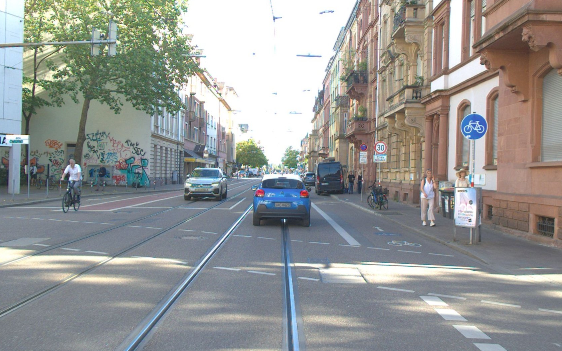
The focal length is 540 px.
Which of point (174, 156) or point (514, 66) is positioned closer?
point (514, 66)

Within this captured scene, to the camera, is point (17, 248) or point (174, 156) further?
point (174, 156)

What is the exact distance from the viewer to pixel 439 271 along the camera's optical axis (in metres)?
8.98

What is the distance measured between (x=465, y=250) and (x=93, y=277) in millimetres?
7692

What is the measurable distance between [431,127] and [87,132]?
31.3m

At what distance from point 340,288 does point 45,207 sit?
1873 centimetres

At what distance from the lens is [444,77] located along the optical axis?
22.3 meters

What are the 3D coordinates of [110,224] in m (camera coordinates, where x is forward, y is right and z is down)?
(14.90, -4.68, 1.29)

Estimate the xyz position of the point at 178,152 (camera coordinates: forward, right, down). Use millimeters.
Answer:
(57983, -11034, -2301)

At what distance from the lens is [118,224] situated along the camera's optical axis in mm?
14963

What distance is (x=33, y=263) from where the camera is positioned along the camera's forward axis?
345 inches

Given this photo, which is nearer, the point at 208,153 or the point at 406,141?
the point at 406,141

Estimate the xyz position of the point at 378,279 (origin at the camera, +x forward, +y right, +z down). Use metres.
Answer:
(8.01, 1.45, 1.48)

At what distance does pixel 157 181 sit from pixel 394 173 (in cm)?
2010

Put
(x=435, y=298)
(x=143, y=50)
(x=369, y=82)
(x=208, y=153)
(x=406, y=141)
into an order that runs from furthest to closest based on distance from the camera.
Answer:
(x=208, y=153), (x=369, y=82), (x=143, y=50), (x=406, y=141), (x=435, y=298)

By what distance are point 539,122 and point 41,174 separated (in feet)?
137

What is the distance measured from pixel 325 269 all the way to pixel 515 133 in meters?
8.60

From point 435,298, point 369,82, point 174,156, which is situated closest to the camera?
point 435,298

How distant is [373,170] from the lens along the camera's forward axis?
4068cm

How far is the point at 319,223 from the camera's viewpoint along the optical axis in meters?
16.9

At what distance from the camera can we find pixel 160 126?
48.3 meters

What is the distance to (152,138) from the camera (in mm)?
45613

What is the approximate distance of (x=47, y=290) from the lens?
6.88m
